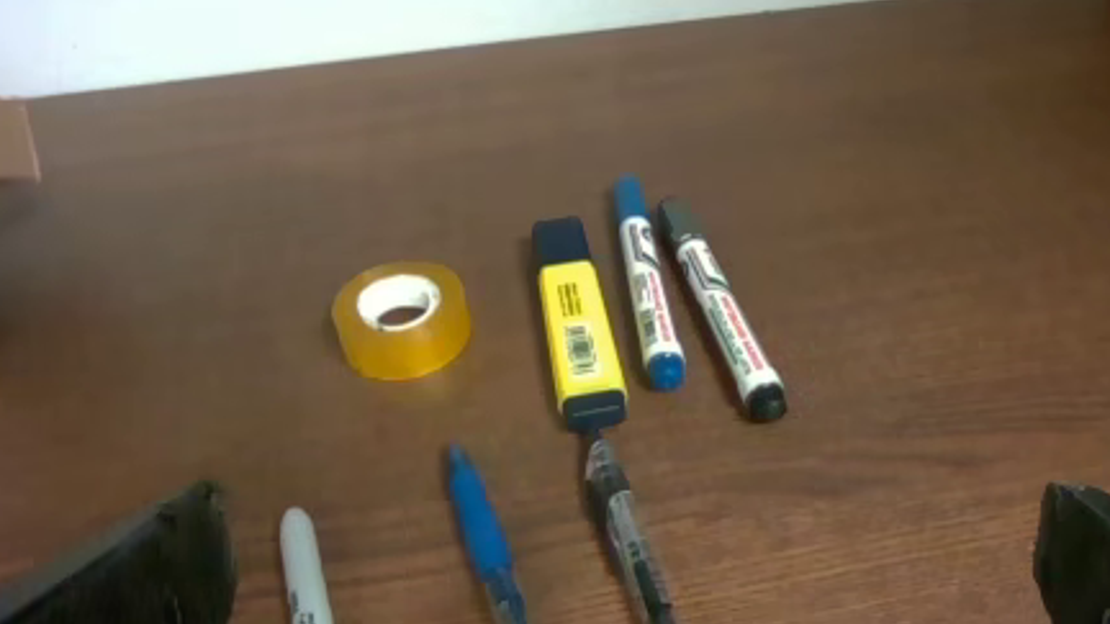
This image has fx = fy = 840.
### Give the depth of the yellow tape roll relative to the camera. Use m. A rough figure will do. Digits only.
0.36

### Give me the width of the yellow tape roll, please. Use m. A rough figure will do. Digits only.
0.05

